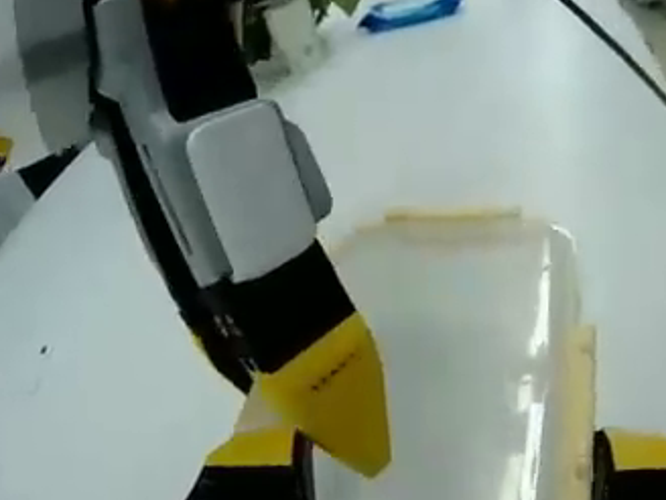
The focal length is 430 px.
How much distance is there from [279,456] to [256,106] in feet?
0.262

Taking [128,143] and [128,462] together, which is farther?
[128,462]

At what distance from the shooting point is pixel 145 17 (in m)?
0.072

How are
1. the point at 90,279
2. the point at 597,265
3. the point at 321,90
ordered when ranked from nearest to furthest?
the point at 597,265
the point at 90,279
the point at 321,90

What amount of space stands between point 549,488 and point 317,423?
0.123 meters

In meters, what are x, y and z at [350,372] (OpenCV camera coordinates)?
(0.003, 0.027, 0.094)

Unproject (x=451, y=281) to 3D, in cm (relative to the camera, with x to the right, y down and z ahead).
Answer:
(6.9, 1.9, 24.3)

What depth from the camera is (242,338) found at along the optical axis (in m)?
0.089

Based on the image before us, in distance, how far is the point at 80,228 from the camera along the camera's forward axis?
574mm

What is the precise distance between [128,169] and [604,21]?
23.80 inches

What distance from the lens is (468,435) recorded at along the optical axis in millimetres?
179

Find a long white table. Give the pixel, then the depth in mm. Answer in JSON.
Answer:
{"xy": [591, 88], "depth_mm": 333}

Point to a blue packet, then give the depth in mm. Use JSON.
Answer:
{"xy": [409, 11], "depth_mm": 639}

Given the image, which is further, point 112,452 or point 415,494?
point 112,452

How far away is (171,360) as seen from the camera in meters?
0.296

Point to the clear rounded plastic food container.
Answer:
(461, 433)

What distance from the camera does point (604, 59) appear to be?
366 mm

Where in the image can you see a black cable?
(620,47)

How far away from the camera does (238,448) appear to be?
0.341ft

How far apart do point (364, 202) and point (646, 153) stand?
0.223 meters

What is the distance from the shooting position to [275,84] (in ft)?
2.138
